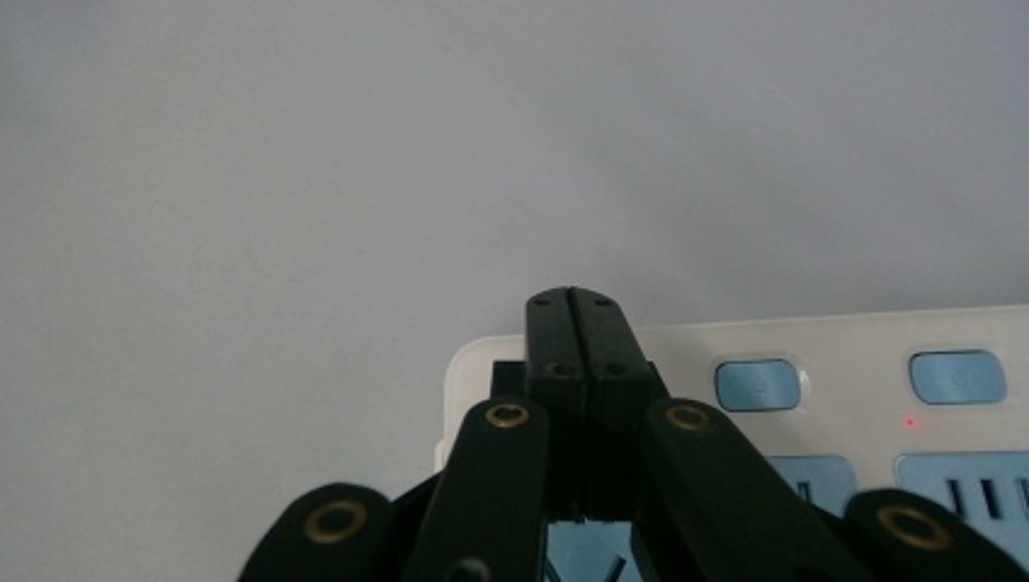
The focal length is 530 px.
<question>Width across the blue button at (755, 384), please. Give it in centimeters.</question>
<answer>approx. 1.0 centimeters</answer>
